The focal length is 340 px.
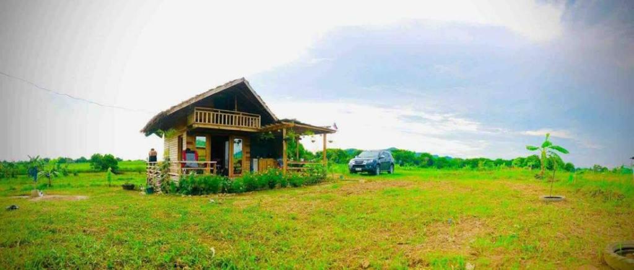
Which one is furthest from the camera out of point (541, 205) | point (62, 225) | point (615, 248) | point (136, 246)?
point (541, 205)

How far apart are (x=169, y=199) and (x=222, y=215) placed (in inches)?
166

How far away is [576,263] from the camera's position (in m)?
4.17

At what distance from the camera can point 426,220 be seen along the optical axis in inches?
267

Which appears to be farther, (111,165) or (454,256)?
(111,165)

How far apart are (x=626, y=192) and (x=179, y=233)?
35.2 feet

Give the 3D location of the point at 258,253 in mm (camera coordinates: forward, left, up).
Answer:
(4855, 843, -1708)

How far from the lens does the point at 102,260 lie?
14.8 ft

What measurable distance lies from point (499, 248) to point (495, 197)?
5412 millimetres

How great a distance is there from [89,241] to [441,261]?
5.26 meters

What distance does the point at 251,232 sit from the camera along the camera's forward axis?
19.7 feet

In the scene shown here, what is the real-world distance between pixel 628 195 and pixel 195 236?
10.1 m

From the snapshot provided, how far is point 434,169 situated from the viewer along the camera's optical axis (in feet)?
92.6

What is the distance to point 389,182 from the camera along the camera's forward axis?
14.6 m

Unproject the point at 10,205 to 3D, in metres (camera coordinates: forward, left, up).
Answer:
(9.19, 8.35, -1.92)

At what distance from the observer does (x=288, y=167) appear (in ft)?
54.0

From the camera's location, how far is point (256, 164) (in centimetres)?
1781

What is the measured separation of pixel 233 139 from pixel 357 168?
8171 mm

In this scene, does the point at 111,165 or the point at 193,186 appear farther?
the point at 111,165

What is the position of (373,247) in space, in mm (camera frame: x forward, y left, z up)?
(5098, -848, -1700)

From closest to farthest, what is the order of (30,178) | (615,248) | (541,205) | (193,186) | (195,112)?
(615,248) < (541,205) < (193,186) < (195,112) < (30,178)

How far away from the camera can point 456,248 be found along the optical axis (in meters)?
4.94
